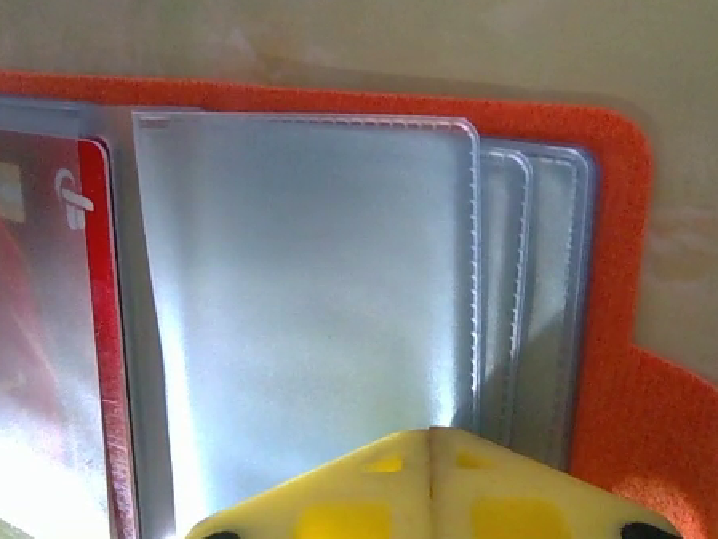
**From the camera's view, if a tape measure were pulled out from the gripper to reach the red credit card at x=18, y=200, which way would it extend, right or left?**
Left

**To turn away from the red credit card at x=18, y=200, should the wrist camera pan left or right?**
Right

